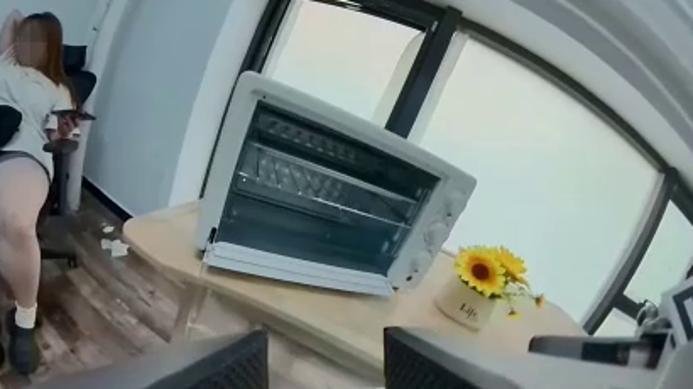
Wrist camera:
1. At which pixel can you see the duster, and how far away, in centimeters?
No duster in view, so I can't say.
